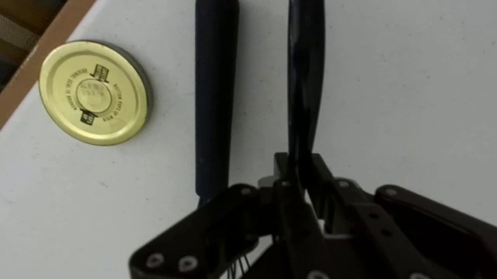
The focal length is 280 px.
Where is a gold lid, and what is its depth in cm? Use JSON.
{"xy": [94, 85], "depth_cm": 17.3}
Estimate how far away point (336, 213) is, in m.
0.121
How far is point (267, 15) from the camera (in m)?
0.166
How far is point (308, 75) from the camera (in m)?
0.147
